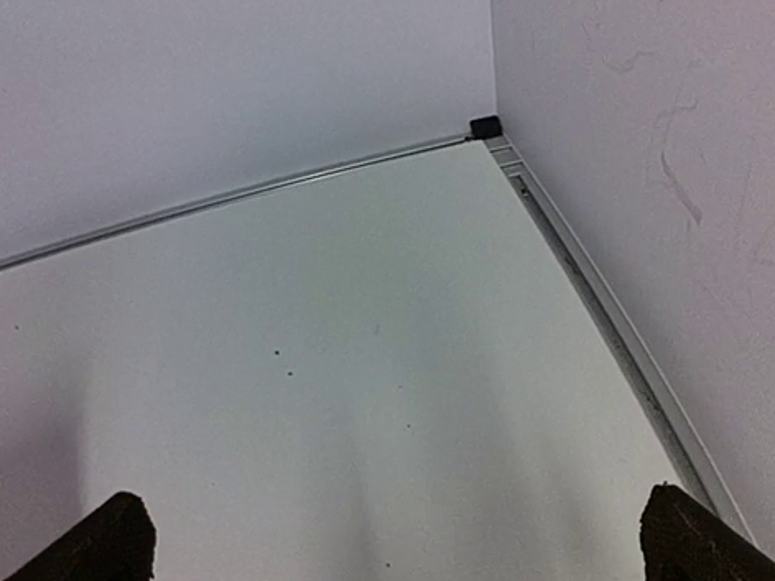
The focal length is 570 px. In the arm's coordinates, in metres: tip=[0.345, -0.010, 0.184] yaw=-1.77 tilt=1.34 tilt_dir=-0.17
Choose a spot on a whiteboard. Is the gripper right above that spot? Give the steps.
Whiteboard: at (349, 379)
Where the gripper would land: below the image
Gap right in the image: about -0.061 m
Gap up in the image: about 0.174 m
Image right, in the arm's axes = (cos(yaw), sin(yaw)) = (cos(-1.77), sin(-1.77)) = (-0.198, -0.980)
Image up, in the arm's axes = (-sin(yaw), cos(yaw)) = (0.980, -0.198)
Move = gap right * image right + gap up * image up = -0.061 * (-0.198, -0.980) + 0.174 * (0.980, -0.198) = (0.183, 0.025) m
Target = tip + move = (0.345, -0.010) + (0.183, 0.025) = (0.528, 0.015) m
Length of the move = sqrt(0.183^2 + 0.025^2) = 0.185 m
Lined up (within 0.02 m)? 0.185 >= 0.02, so no
